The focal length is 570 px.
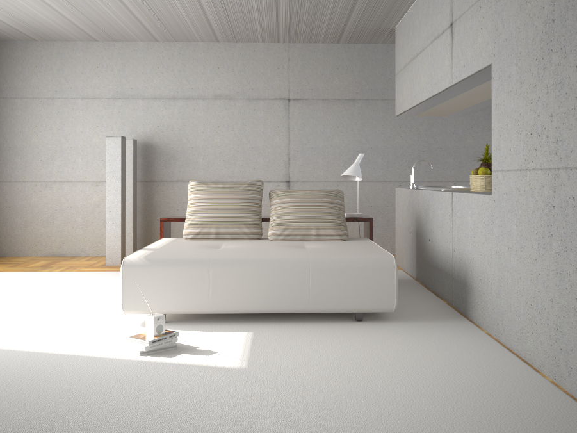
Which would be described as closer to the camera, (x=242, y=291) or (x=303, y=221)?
(x=242, y=291)

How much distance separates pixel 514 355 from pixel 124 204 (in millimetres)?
5421

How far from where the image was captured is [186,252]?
478 cm

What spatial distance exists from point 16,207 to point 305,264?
568 centimetres

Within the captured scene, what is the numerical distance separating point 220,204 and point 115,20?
3095 mm

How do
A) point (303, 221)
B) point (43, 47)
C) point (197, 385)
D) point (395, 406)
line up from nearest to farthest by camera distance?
point (395, 406), point (197, 385), point (303, 221), point (43, 47)

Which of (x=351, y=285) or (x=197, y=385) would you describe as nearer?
(x=197, y=385)

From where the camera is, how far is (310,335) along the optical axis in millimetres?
4156

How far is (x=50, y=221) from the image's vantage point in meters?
8.36

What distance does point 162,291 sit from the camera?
4422 mm

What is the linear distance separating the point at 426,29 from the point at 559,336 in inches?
147

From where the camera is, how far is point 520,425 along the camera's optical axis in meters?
2.64

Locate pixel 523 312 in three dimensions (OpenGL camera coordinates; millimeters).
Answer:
(1473, -602, -3567)

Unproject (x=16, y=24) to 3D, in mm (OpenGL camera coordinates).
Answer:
(-3528, 2499, -7273)

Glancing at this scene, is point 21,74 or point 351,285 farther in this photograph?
point 21,74

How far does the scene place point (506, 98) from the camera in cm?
375

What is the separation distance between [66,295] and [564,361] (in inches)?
174

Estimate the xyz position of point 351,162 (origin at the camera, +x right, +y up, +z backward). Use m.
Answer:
(0.93, 0.80, -8.35)

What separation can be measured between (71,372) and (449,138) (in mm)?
6496

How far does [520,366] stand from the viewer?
3.45m

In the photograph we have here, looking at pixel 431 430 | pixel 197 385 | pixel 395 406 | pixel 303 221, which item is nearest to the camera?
pixel 431 430

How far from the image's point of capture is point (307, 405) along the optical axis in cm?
289

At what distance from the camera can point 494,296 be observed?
4.06 metres
